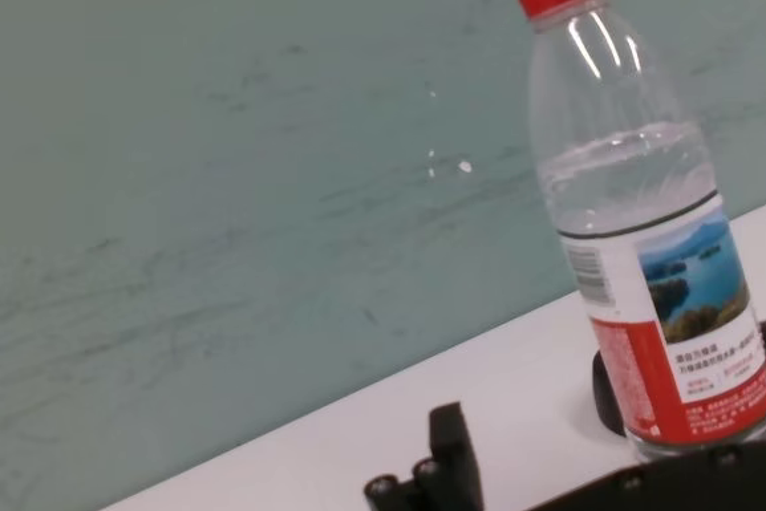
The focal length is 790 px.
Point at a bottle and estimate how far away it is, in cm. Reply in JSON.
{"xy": [637, 213], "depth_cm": 28.8}
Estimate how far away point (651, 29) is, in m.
0.62
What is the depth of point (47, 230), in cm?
50.7
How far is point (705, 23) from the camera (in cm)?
63.8
